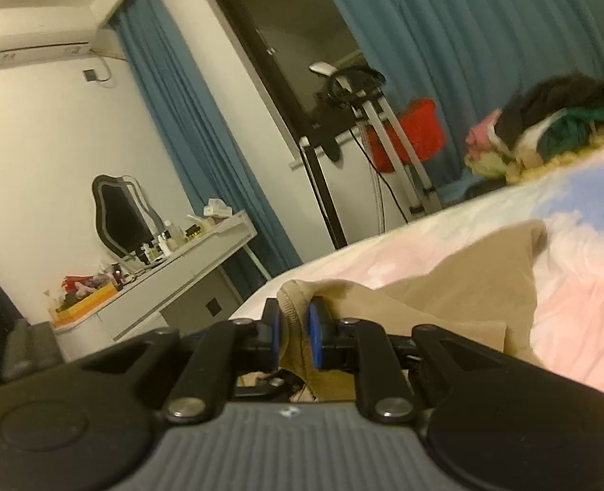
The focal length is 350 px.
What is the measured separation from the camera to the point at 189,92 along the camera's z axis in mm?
1906

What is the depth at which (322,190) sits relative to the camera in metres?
1.309

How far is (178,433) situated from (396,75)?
1.656 m

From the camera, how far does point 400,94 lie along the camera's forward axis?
1.460 meters

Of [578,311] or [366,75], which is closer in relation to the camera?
[578,311]

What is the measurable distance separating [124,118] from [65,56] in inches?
23.17

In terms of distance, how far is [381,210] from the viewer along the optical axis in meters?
1.819

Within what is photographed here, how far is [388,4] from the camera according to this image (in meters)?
1.288

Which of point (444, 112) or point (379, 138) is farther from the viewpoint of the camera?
point (444, 112)

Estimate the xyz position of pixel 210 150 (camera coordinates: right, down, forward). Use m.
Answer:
(-0.545, -0.562, 2.006)

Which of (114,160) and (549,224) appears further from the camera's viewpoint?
(114,160)

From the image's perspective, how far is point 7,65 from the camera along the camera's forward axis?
3.959 ft

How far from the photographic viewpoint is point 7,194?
1.191 metres

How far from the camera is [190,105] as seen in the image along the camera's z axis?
6.350 feet

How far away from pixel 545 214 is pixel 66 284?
1672 mm

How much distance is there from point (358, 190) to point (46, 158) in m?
1.651

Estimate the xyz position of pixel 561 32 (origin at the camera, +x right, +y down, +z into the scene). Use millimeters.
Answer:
(1155, -897, 1010)
